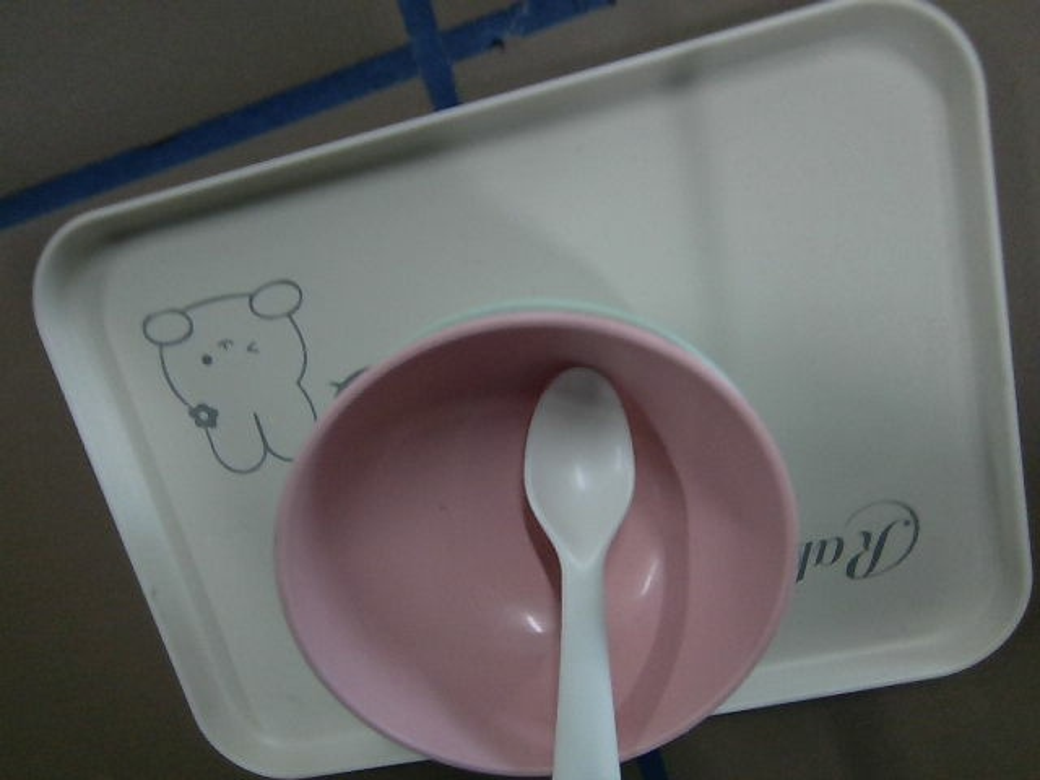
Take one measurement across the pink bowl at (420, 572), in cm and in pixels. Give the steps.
Actual span ≈ 13.3 cm
Edge pixels: (282, 590), (790, 490)
Span in pixels = √((790 - 282)² + (590 - 490)²) = 518 px
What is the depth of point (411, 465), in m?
0.228
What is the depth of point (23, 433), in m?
0.281
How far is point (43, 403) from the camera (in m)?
0.277
